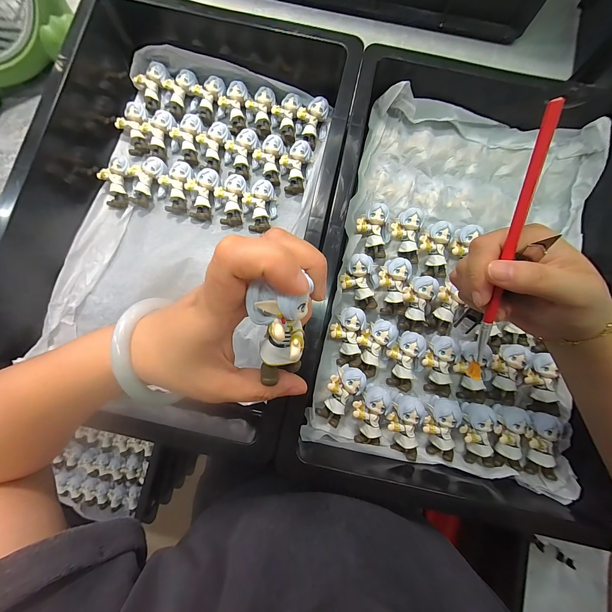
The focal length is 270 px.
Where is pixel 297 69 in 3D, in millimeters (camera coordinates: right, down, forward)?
(-12, -317, 360)

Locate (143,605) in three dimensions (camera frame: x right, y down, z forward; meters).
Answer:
(-0.089, 0.165, 0.148)

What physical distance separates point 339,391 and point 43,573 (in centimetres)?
22.3

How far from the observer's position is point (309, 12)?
40.2cm

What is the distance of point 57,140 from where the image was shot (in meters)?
0.332

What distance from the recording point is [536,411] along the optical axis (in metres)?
0.286

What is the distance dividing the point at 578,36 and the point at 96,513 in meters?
1.281

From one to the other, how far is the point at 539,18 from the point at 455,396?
0.555 m

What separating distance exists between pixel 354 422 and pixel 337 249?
18.8cm

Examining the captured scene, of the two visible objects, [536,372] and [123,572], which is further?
[536,372]

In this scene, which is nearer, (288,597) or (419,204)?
(288,597)

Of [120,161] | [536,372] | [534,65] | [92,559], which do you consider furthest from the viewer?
[534,65]

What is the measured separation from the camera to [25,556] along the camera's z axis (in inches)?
5.44

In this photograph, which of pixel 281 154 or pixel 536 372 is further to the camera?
pixel 281 154

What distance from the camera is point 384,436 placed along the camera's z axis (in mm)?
290

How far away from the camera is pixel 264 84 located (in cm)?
34.6

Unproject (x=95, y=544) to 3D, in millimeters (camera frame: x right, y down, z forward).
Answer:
(-130, 147, 166)

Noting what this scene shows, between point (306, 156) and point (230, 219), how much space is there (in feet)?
0.404

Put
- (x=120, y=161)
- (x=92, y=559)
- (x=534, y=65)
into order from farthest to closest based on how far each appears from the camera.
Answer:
(x=534, y=65) > (x=120, y=161) > (x=92, y=559)

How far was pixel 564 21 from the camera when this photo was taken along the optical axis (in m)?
0.387

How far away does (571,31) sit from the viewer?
0.385 metres

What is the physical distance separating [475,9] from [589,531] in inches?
23.43

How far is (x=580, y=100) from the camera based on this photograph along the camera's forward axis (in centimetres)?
28.9
